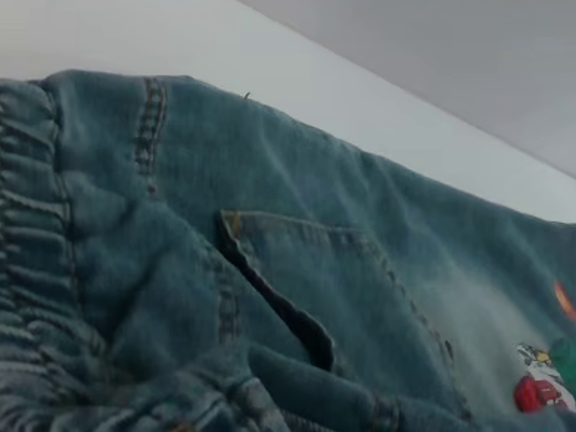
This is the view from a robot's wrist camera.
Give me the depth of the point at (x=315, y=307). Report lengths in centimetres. The point at (x=315, y=307) sits about 37.0 cm away.
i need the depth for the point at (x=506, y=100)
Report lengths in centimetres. Roughly 66.5 cm from the viewpoint.
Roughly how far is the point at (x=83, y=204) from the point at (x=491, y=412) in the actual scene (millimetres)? I get 257 mm.
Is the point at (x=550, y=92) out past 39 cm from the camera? Yes
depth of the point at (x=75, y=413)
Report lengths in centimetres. 21.2 cm or so.
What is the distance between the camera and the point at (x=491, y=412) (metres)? The depth is 0.442 m.
